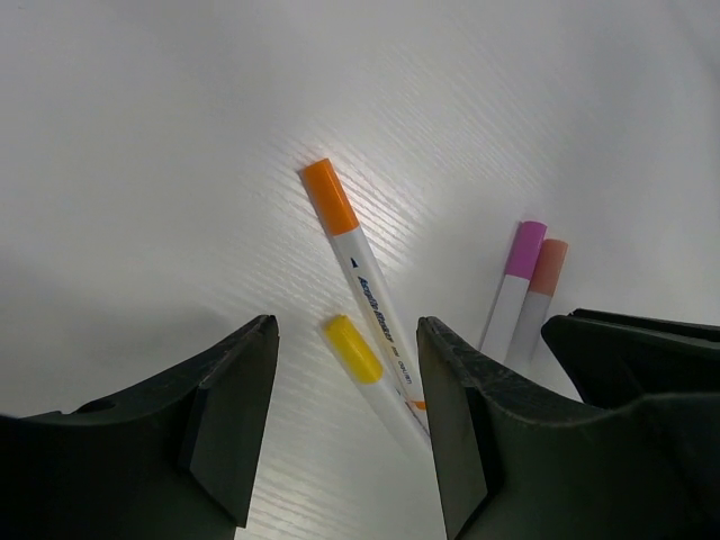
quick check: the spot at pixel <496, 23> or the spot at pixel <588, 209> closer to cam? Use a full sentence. Between the spot at pixel <588, 209> and the spot at pixel <496, 23>, the nearer to the camera turns out to be the spot at pixel <496, 23>.
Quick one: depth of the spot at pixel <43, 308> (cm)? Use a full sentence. From where the picture was taken, the spot at pixel <43, 308> is about 14.7 centimetres away.
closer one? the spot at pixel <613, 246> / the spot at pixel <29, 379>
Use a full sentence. Checking the spot at pixel <613, 246> against the spot at pixel <29, 379>, the one with less depth is the spot at pixel <29, 379>.
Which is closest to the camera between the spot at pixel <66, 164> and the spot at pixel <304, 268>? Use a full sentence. Between the spot at pixel <66, 164> and the spot at pixel <304, 268>, the one closer to the camera is the spot at pixel <66, 164>.
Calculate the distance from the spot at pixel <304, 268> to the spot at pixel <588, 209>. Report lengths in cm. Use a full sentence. The straight-line distance between the spot at pixel <304, 268> and the spot at pixel <588, 209> is 17.3 centimetres.
